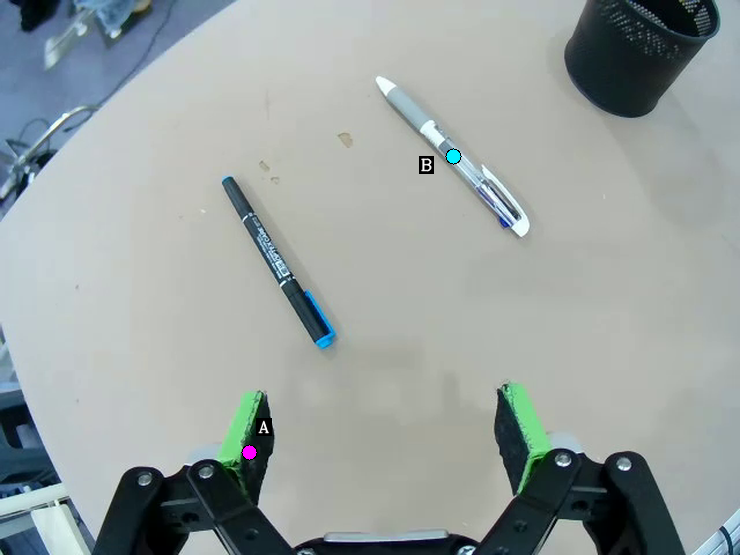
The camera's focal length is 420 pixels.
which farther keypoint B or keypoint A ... keypoint B
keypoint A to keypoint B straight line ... 21cm
